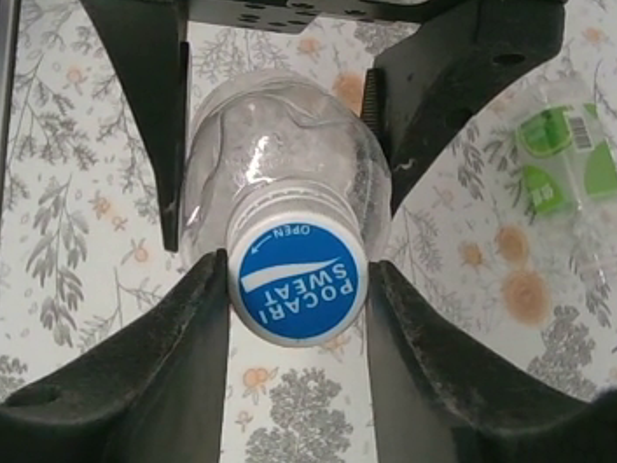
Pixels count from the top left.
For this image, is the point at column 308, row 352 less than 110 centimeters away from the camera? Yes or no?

yes

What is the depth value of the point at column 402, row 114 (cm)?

20.1 centimeters

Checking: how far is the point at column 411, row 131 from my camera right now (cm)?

19.5 centimeters

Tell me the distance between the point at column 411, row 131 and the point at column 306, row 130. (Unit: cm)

3.0 centimeters

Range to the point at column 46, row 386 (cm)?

8.0 centimeters

